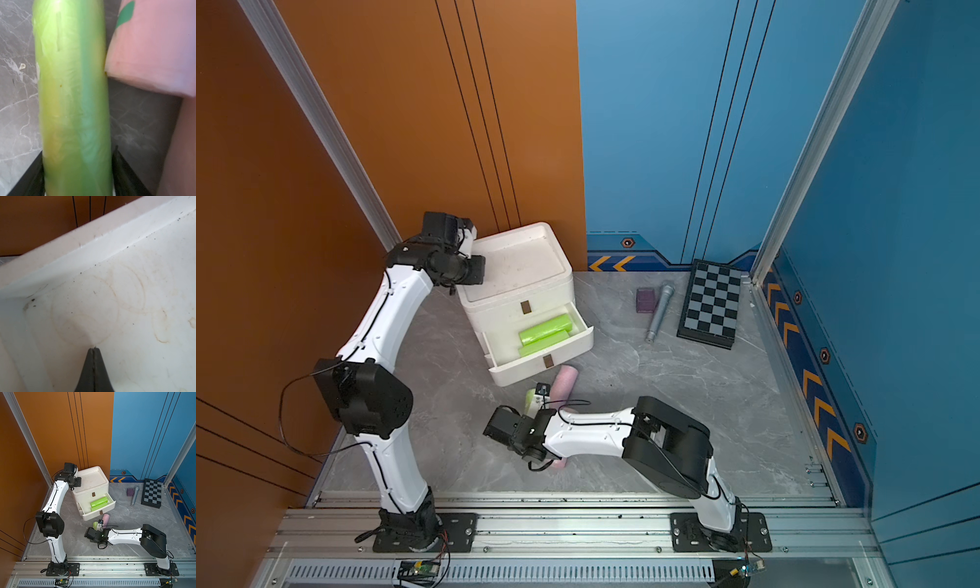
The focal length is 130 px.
Operator: For the pink roll near (163, 38), what's the left/right correction for the gripper?
Robot: right 3.6 cm
Operator: What up/down adjustment of the end effector, in its own frame, centers it on the pink roll near (163, 38)?
Robot: up 8.0 cm
